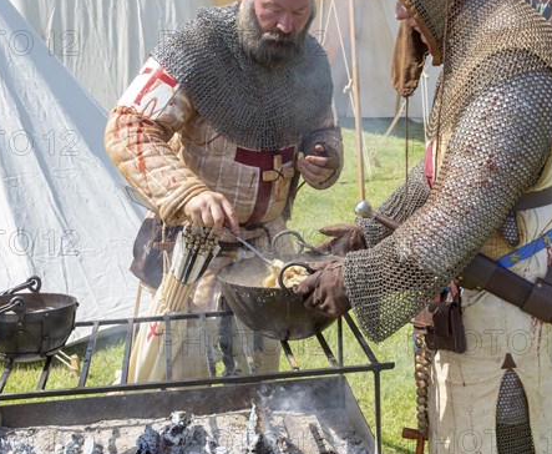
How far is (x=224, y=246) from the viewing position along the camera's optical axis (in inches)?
117

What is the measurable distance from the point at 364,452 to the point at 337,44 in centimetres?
824

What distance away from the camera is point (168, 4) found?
30.2 feet

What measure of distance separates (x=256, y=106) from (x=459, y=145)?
1.15m

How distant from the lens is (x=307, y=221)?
6.89 m

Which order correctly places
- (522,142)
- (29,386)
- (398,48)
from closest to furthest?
1. (522,142)
2. (398,48)
3. (29,386)

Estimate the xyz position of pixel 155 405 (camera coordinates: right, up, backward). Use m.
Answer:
(-0.39, -0.58, -2.63)

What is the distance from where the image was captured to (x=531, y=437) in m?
2.14

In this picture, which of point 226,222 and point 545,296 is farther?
point 226,222

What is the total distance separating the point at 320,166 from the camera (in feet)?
9.42

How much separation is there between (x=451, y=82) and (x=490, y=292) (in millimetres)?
537

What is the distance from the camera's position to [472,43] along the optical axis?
1.98m

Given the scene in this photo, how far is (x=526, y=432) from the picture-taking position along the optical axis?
7.03 feet

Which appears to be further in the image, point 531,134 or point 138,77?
point 138,77

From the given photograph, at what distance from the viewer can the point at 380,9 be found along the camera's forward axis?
439 inches

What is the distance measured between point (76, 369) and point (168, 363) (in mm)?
1657

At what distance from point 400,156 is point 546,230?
7.91 meters

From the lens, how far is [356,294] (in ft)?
6.57

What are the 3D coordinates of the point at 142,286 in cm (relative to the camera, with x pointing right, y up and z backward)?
(-56, -25, -338)

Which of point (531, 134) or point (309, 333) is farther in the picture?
point (309, 333)

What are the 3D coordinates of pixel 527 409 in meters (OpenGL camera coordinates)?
(0.67, -0.48, -2.12)

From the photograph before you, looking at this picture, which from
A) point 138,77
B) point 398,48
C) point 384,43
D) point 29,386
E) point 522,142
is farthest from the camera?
point 384,43

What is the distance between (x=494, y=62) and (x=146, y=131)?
1.23m
